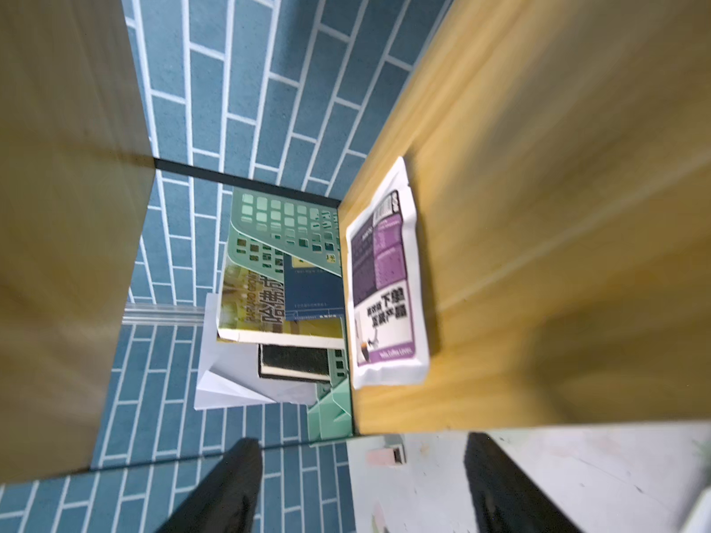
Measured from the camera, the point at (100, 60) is 14.1 cm away.
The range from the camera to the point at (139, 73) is 34.4 cm.
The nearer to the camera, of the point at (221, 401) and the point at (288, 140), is the point at (288, 140).
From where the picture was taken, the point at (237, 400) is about 54.1 cm away.
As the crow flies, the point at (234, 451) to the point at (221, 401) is 52.4 cm.
